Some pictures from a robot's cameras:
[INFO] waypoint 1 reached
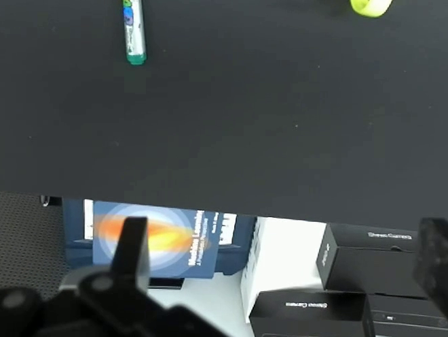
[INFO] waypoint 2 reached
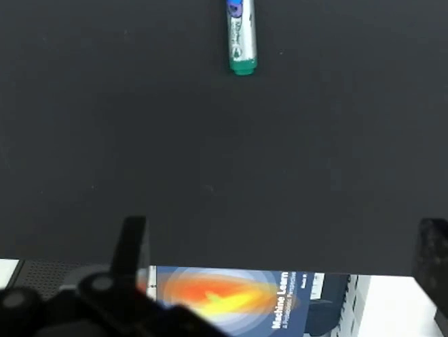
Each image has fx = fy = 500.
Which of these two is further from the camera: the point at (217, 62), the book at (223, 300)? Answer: book at (223, 300)
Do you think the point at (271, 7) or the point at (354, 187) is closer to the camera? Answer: point at (271, 7)
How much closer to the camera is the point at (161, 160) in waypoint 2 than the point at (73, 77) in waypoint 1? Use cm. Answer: 12.1
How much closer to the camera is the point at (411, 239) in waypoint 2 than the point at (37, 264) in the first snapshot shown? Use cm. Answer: 71.1
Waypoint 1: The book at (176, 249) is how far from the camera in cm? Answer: 95.8
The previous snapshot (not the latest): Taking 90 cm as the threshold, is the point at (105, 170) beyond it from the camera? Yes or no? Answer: No.
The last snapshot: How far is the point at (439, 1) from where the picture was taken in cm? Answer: 35.4
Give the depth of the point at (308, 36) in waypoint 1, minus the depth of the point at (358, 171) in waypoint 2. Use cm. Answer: 10.4
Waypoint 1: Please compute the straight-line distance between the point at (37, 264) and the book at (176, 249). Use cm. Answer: 41.3
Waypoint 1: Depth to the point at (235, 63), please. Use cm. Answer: 52.5
